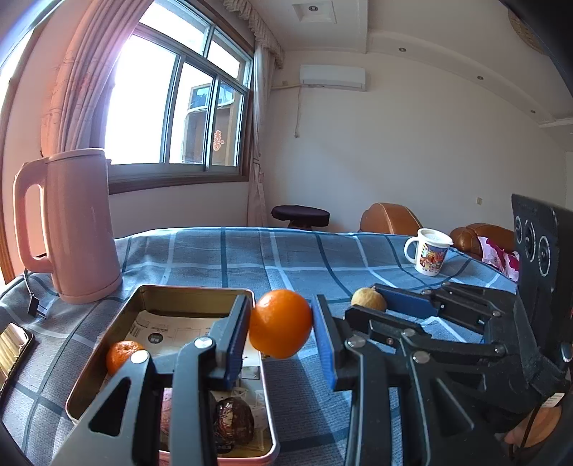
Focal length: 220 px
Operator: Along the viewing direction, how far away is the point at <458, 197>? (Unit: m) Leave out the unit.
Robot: 2.01
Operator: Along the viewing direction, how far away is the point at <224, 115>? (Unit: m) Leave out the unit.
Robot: 1.88
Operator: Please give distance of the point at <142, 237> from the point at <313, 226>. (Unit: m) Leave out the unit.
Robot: 1.94
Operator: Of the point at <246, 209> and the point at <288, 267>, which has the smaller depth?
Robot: point at <288, 267>
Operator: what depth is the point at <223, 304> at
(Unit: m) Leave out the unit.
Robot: 0.26
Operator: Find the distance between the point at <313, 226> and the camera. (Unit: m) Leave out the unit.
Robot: 2.22
